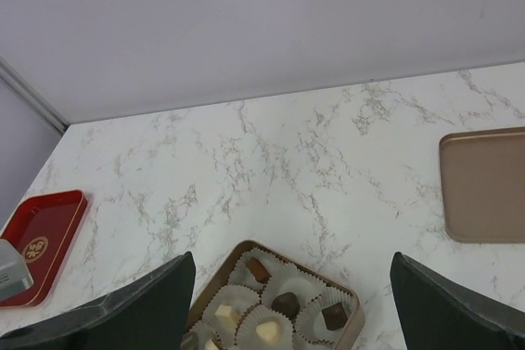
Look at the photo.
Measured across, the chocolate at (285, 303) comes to 3.2 cm.
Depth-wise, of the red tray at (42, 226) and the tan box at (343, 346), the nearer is the tan box.
